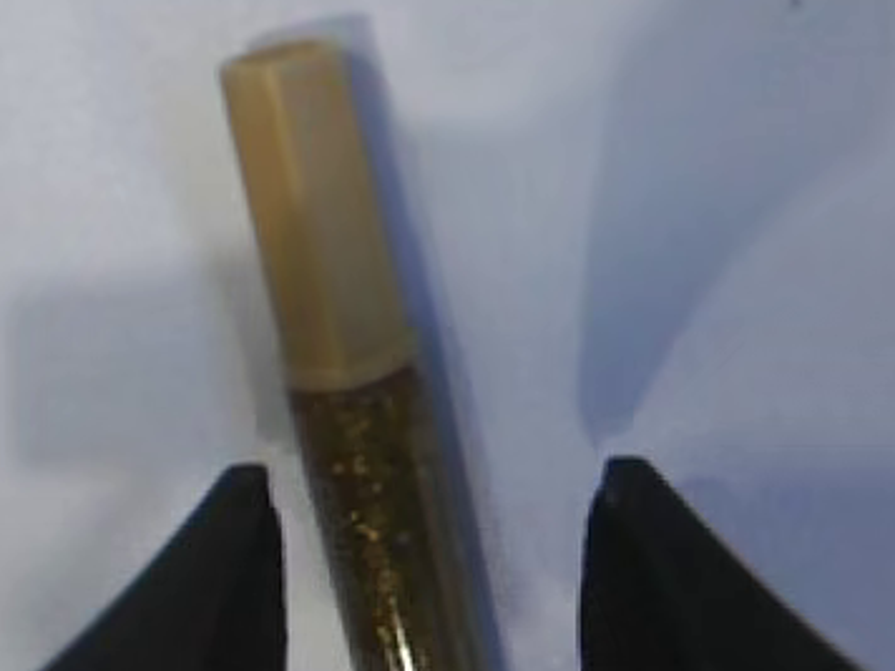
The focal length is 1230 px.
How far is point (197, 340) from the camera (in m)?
0.132
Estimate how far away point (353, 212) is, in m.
0.118
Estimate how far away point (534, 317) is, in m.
0.131
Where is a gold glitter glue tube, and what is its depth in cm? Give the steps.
Pixel: (370, 516)
Opposite edges: (307, 487), (446, 453)
Span in the image = sqrt((446 - 307)^2 + (487 - 453)^2) = 143 px
True span: about 1.5 cm
Depth = focal length * true span / span in the image = 1230 * 1.5 / 143 = 12.9 cm
